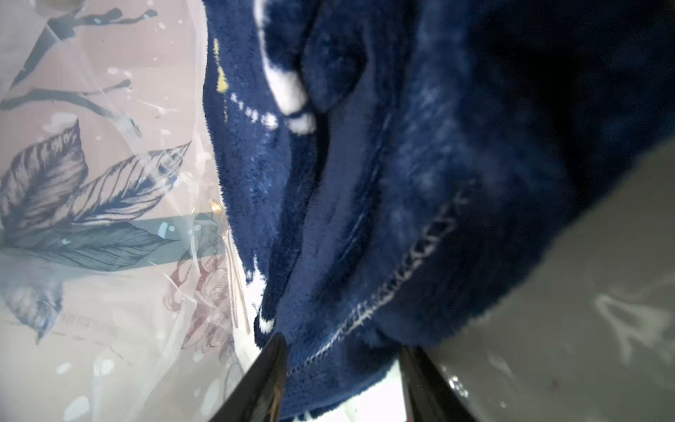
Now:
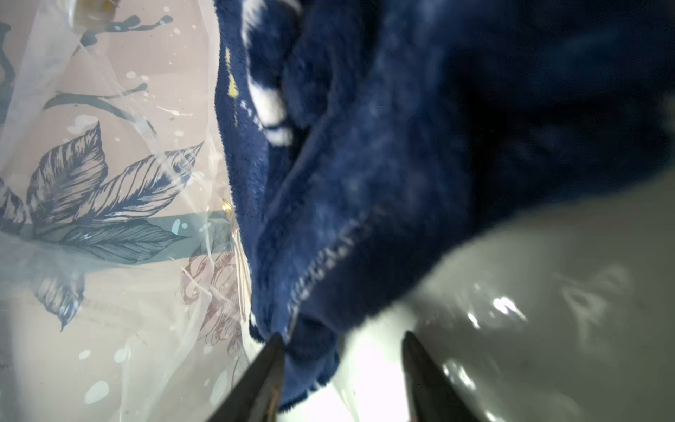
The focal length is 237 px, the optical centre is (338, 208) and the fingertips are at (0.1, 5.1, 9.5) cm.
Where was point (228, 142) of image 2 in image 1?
[217, 140]
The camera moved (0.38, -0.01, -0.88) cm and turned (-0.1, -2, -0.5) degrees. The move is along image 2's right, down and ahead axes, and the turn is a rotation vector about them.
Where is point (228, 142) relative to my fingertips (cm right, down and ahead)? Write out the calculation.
Same point in image 1: (217, 140)
Lens distortion: small
Corrected for the turn = (217, 140) rotated by (0.1, 2, 0.5) degrees = (228, 140)
Shift in y = 140 - 142 = -2 px, too small to triangulate
Estimated depth ≈ 27.7 cm
Right of the camera ≈ -12.9 cm
Down from the camera ≈ -7.2 cm
Offset = (right, down, depth) - fingertips = (-12.9, -7.2, 27.7) - (0.1, 5.1, 9.5) = (-13.0, -12.3, 18.2) cm
Would the fingertips close on that exact spot? no
